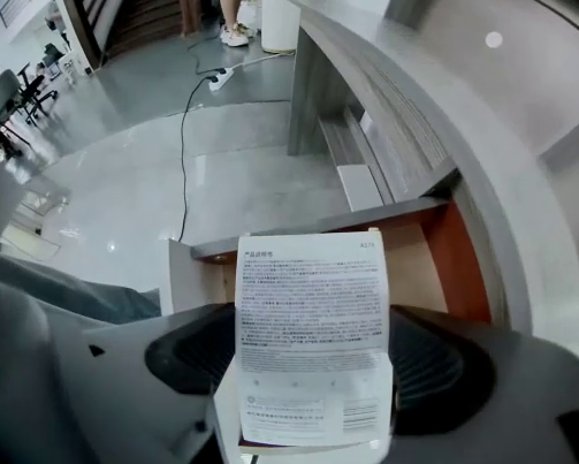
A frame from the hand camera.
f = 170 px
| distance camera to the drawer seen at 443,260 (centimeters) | 14.8 |
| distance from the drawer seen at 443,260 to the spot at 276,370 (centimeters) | 19.3 |
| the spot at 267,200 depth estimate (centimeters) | 86.3 |
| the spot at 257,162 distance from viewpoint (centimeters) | 92.6 |
